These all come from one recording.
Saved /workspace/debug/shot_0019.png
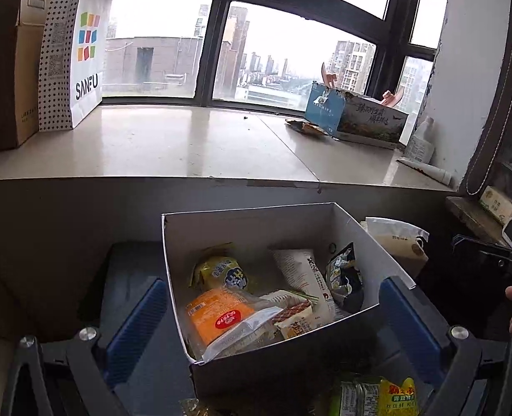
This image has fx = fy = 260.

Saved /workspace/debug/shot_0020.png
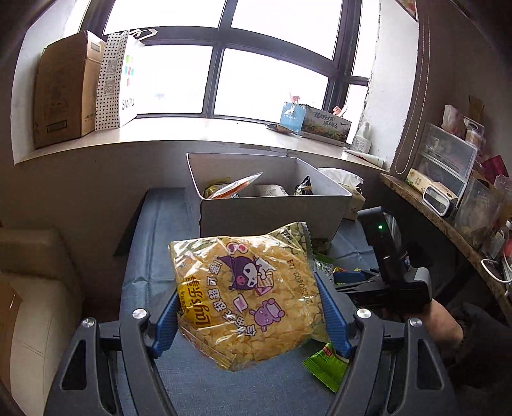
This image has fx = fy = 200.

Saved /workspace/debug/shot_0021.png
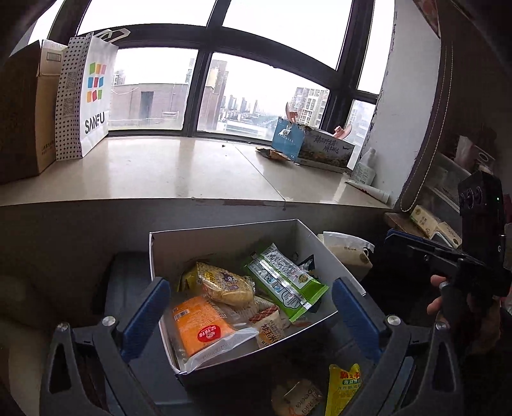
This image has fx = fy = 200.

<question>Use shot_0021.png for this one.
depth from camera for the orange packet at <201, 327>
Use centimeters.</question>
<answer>19.3 cm</answer>
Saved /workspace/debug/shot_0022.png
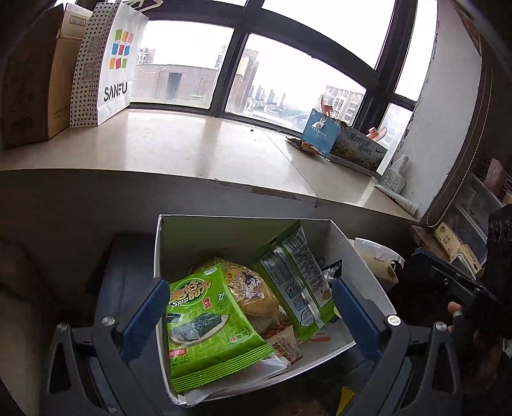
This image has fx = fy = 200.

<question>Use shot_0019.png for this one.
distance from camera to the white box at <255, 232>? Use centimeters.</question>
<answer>39.7 cm</answer>
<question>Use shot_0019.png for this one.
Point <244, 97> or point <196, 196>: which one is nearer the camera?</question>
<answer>Point <196, 196></answer>
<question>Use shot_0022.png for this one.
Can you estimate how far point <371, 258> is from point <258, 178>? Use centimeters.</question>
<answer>28.2 cm</answer>
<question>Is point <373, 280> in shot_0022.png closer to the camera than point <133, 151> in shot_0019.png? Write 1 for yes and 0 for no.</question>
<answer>1</answer>
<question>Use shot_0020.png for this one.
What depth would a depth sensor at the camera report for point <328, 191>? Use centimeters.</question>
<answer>41.3 cm</answer>
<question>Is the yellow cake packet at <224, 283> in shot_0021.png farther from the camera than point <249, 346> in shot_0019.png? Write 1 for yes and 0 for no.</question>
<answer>1</answer>
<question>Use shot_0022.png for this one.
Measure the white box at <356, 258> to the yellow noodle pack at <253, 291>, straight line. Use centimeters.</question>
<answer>17.9 cm</answer>
